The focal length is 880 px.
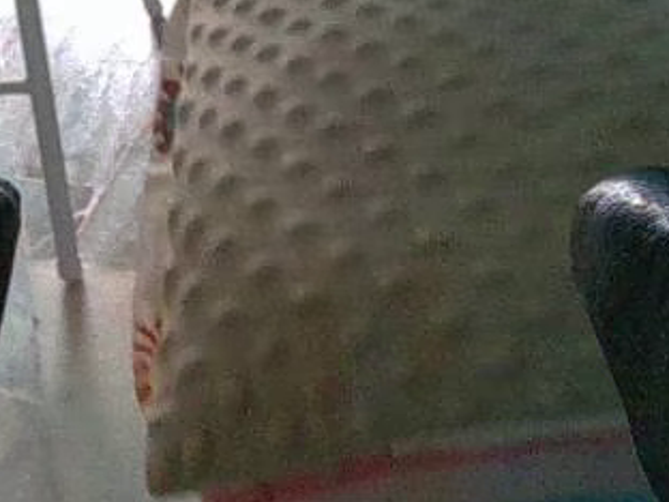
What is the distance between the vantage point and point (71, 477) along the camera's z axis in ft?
2.300

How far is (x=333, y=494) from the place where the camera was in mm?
283

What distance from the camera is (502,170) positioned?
0.282 metres

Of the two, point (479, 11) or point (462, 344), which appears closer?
point (462, 344)

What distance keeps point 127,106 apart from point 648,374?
3.051ft

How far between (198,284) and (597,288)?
0.190 metres

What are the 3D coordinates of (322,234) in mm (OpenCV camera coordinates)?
(-4, -5, 277)

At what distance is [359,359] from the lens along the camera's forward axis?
26.1 centimetres

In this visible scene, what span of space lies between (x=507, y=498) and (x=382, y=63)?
155 millimetres

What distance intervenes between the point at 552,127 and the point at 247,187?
0.101 meters

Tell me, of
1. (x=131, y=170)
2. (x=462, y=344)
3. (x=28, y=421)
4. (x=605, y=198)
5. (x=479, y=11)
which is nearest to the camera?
(x=605, y=198)

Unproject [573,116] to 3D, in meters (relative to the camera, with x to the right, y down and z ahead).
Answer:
(0.078, -0.044, 0.292)

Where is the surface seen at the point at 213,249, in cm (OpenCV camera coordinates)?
(-3.9, 0.0, 28.4)

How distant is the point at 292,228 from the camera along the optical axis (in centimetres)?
28.0

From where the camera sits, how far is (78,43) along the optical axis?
1.055 metres

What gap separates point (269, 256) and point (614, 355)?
184mm

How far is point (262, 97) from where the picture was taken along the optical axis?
32.3cm

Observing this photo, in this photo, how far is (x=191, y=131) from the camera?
32.9cm

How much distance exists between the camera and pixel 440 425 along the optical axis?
260mm

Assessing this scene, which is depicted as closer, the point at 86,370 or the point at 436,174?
the point at 436,174

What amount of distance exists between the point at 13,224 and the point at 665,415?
7.1 centimetres

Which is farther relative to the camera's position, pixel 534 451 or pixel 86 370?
pixel 86 370

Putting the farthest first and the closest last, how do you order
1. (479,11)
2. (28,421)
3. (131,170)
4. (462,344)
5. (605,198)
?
(131,170), (28,421), (479,11), (462,344), (605,198)
